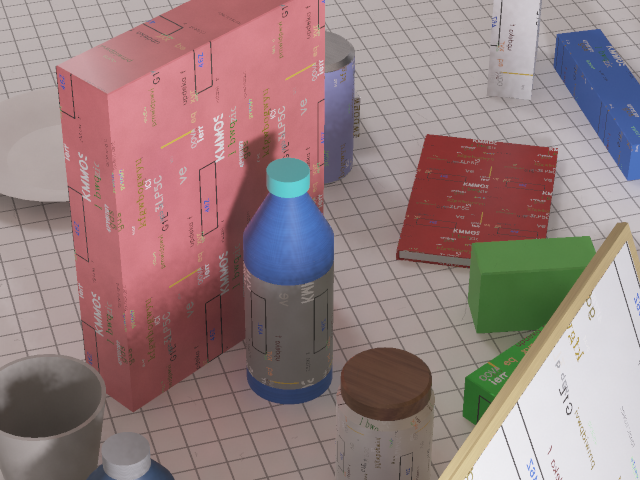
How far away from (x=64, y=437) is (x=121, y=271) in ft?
0.412

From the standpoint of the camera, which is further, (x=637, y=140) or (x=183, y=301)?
(x=637, y=140)

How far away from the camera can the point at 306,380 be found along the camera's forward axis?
1.281 metres

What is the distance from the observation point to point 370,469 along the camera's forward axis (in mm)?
1174

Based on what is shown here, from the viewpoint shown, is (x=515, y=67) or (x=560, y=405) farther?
(x=515, y=67)

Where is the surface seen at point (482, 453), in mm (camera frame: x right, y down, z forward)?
(90, 118, 960)

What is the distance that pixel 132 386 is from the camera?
4.162 ft

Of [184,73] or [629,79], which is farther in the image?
[629,79]

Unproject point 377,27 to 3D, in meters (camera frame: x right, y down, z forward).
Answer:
(0.057, -0.211, 1.731)

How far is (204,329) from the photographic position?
130.5 cm

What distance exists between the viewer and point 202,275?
1.274 metres

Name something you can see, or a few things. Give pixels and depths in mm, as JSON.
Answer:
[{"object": "jar", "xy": [384, 417], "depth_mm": 1146}, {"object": "book", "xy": [475, 198], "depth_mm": 1482}]

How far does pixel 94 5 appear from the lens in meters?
1.763

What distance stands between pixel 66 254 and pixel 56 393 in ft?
0.766

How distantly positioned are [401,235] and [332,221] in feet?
0.219

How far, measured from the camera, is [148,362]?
1.270 m

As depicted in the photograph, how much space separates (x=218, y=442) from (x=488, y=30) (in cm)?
63.4

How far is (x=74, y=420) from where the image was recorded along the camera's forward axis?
48.43 inches
